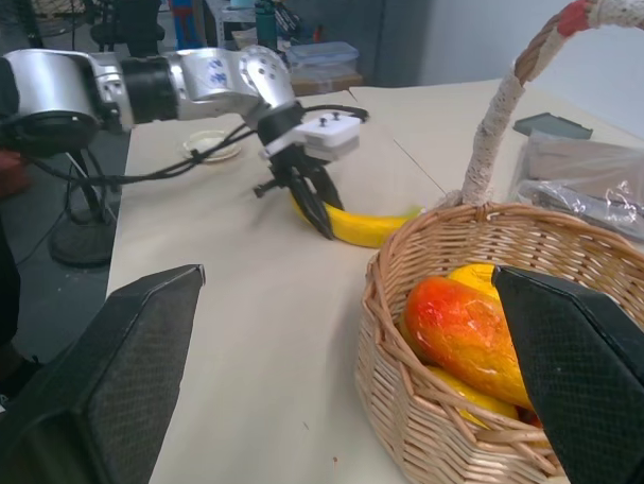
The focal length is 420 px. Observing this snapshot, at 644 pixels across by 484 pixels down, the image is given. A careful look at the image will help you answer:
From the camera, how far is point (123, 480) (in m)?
0.060

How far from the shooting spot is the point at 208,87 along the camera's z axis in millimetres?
365

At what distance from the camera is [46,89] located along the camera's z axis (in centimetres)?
31.1

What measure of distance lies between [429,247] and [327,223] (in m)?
0.128

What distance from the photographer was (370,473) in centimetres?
26.2

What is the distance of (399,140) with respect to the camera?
64.9cm

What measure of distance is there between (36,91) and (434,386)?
34.2 cm

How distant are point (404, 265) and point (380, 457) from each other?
0.133 m

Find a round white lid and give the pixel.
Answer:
[207,142]

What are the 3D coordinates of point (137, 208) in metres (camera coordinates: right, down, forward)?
(-0.218, -0.039, 0.489)

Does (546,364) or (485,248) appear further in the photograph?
(485,248)

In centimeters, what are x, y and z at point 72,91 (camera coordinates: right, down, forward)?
(-19.6, -11.8, 32.3)

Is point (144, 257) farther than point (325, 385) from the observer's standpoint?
Yes

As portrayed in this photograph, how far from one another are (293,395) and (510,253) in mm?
211

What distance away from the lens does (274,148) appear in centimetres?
39.6

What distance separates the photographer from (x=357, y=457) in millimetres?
270

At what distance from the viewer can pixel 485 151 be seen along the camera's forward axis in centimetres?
28.9

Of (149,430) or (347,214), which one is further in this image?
(347,214)
